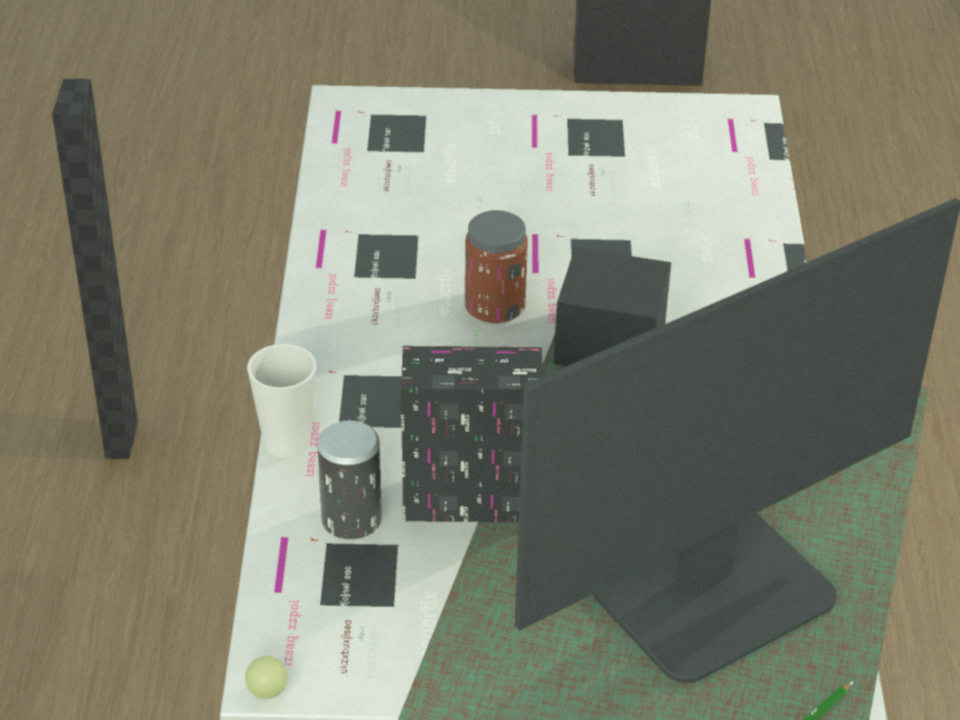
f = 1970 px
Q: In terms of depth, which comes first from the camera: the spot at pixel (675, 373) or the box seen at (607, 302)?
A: The spot at pixel (675, 373)
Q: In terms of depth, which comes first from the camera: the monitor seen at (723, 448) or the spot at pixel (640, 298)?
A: The monitor seen at (723, 448)
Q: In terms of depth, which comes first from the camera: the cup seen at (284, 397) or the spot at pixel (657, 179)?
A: The cup seen at (284, 397)
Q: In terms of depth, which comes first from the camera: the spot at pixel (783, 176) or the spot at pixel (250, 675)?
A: The spot at pixel (250, 675)
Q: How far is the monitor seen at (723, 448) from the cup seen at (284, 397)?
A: About 0.51 meters
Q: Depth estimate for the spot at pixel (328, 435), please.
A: About 2.07 meters
